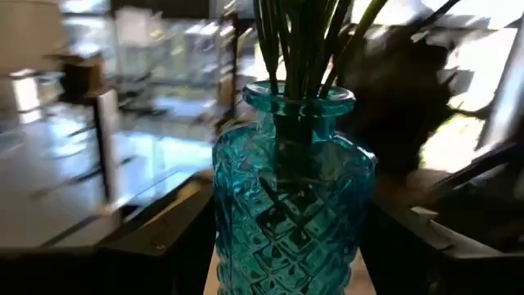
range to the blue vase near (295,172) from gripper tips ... 34 mm
